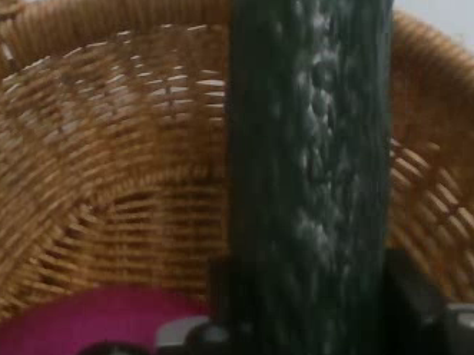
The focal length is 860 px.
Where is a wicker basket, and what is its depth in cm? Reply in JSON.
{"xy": [43, 165], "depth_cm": 32.7}
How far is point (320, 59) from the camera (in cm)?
16.5
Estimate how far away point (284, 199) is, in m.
0.162
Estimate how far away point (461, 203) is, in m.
0.265
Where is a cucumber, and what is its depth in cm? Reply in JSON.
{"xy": [311, 29], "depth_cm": 16.6}
